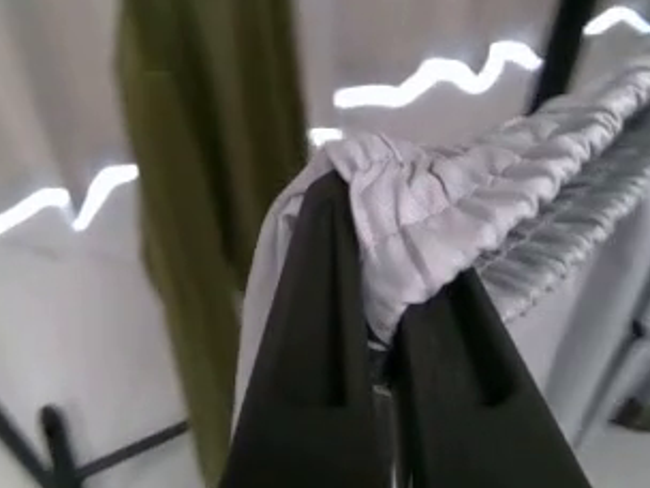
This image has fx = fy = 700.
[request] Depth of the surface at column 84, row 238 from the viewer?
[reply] ~1385 millimeters
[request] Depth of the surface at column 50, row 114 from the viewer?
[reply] ~1272 millimeters
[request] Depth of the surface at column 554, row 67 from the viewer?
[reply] ~801 millimeters
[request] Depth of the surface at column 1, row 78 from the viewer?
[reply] ~1185 millimeters
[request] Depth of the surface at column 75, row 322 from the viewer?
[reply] ~1259 millimeters
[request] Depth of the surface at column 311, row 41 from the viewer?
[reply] ~1408 millimeters
